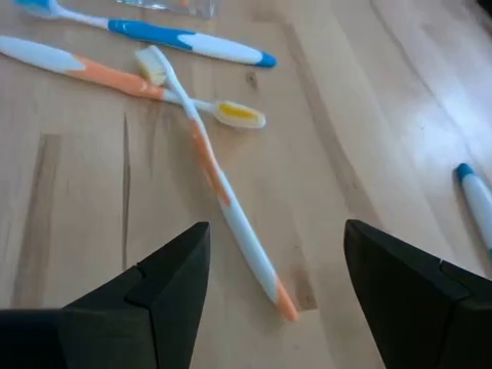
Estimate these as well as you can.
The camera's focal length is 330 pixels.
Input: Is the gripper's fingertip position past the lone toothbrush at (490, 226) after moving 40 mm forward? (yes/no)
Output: No.
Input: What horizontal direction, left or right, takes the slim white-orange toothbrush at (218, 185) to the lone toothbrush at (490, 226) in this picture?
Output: right
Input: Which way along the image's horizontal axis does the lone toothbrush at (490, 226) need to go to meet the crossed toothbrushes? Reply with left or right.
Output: left
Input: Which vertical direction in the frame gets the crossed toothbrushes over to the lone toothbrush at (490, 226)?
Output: down
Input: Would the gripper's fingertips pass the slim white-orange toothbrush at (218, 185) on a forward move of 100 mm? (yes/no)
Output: Yes.
